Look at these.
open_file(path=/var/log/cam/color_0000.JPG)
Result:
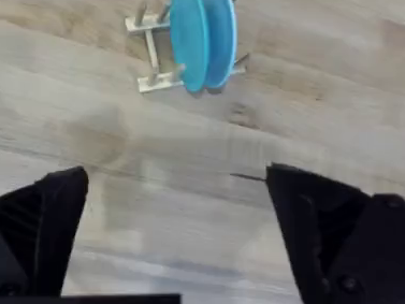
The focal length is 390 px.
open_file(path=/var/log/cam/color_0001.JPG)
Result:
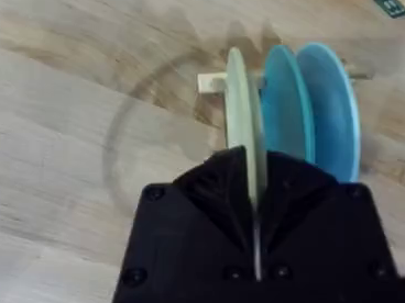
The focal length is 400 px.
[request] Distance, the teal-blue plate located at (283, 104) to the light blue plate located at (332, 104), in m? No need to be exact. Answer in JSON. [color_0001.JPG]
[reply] {"estimate_m": 0.03}
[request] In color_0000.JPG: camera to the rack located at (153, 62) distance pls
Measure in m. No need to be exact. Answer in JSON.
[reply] {"estimate_m": 0.45}
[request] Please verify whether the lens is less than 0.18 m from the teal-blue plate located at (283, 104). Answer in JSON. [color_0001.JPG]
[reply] {"estimate": false}
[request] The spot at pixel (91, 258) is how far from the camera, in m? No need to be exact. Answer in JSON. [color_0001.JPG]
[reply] {"estimate_m": 0.35}
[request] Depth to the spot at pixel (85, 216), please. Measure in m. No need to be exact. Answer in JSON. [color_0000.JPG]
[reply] {"estimate_m": 0.43}
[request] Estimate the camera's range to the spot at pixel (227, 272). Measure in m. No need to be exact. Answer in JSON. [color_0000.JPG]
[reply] {"estimate_m": 0.47}
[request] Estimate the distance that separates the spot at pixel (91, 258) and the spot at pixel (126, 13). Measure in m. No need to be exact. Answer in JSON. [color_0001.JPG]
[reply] {"estimate_m": 0.20}
